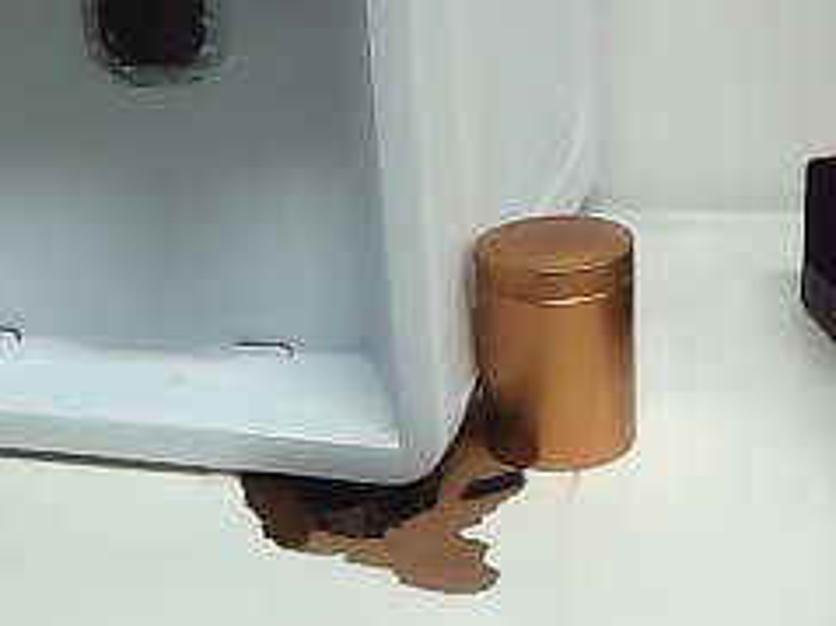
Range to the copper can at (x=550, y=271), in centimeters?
Close to 44.9 cm.
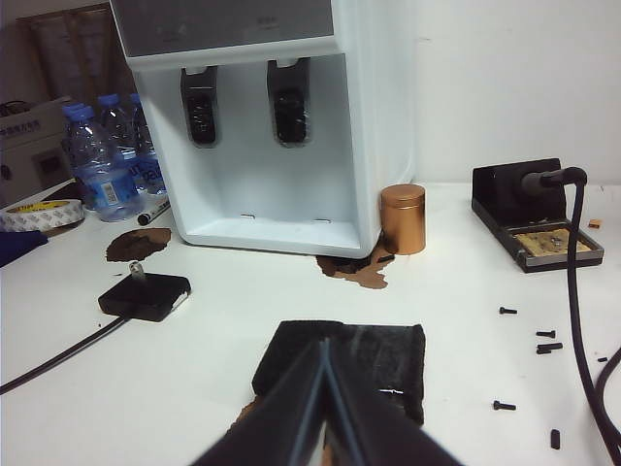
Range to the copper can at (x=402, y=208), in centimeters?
Close to 45.2 cm.
